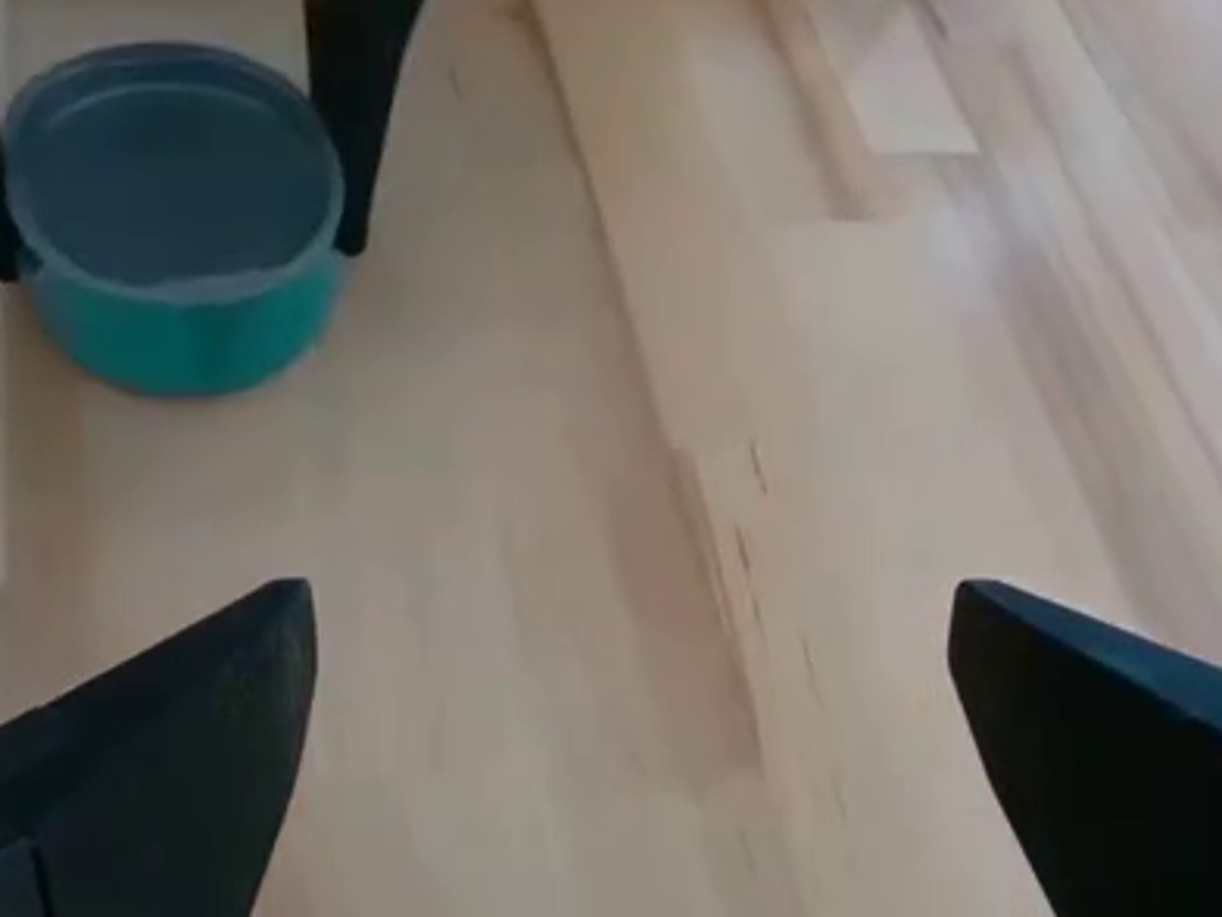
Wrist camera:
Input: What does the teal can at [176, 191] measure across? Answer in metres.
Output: The teal can at [176, 191] measures 0.058 m across.
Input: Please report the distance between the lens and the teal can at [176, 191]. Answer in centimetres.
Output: From where the picture was taken, the teal can at [176, 191] is about 20.1 cm away.
